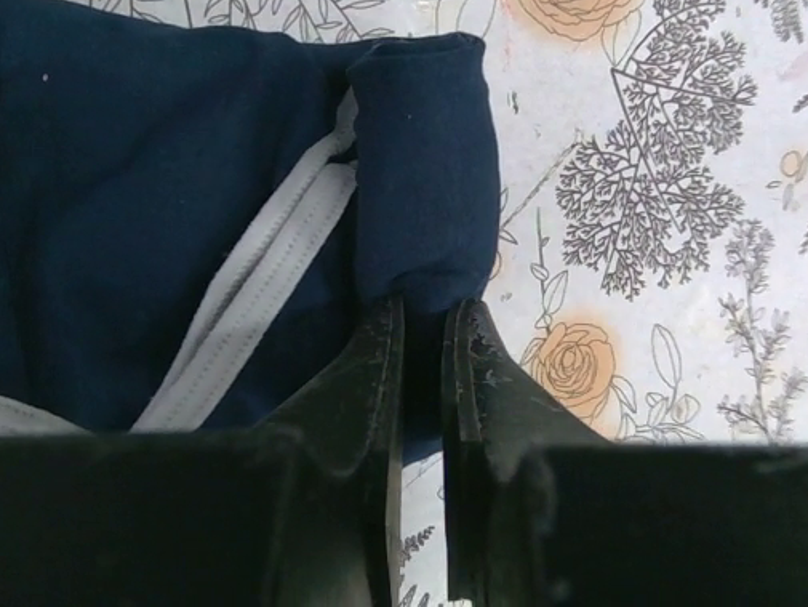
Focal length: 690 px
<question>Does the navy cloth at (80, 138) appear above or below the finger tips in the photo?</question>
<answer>above</answer>
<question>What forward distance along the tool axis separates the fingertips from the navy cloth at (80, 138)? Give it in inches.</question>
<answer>about 0.5 inches</answer>
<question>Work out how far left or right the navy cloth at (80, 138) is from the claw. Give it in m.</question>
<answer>0.065 meters left</answer>
